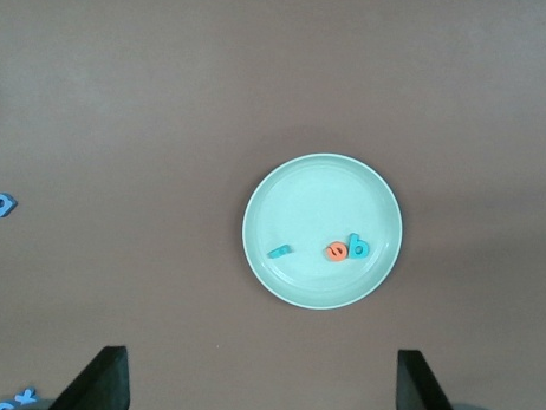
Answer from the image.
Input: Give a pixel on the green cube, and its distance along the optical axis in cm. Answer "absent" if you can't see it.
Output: absent
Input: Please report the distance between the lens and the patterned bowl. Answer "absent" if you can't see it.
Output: absent
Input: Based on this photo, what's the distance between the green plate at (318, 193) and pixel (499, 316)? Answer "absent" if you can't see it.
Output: Roughly 30.1 cm.
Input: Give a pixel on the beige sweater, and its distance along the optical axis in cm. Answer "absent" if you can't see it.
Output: absent
